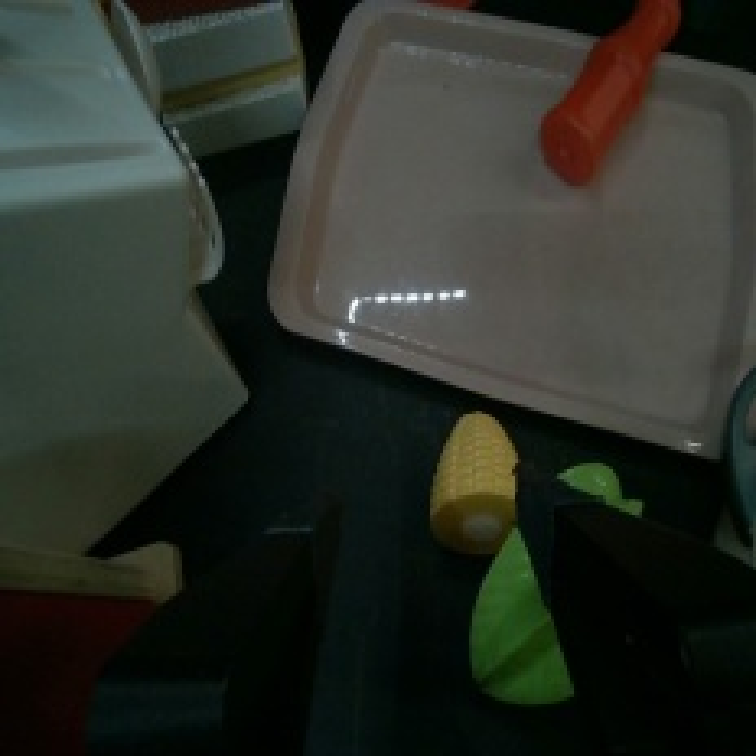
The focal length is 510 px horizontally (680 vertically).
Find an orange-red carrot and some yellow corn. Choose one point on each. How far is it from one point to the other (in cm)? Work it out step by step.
Orange-red carrot: at (607, 89), depth ≈ 22.1 cm
Yellow corn: at (474, 487), depth ≈ 17.3 cm
Difference across the image ≈ 14.0 cm
Depth difference = 22.1 - 17.3 = 4.8 cm
Straight-line distance = √(difference across the image² + depth difference²) = √(14.0² + 4.8²) = 14.8 cm
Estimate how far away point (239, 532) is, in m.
0.21
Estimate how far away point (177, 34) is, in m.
0.21
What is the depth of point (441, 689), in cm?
19.6
